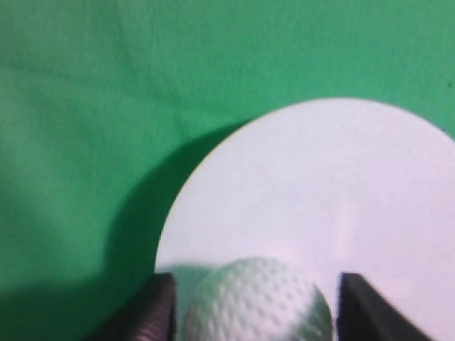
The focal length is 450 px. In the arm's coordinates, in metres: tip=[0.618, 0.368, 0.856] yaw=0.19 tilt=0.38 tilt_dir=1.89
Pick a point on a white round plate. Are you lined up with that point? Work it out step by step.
White round plate: at (330, 186)
Where the gripper would land: (260, 308)
Offset right in the image: about 0.023 m
Offset up in the image: about 0.033 m
Image right, in the arm's axes = (cos(yaw), sin(yaw)) = (cos(0.19), sin(0.19)) = (0.982, 0.189)
Image up, in the arm's axes = (-sin(yaw), cos(yaw)) = (-0.189, 0.982)
Move = offset right * image right + offset up * image up = 0.023 * (0.982, 0.189) + 0.033 * (-0.189, 0.982) = (0.016, 0.037) m
New position = tip + move = (0.618, 0.368) + (0.016, 0.037) = (0.634, 0.405) m
Length of the move = sqrt(0.016^2 + 0.037^2) = 0.040 m
Lined up (within 0.02 m)? 0.040 >= 0.02, so no
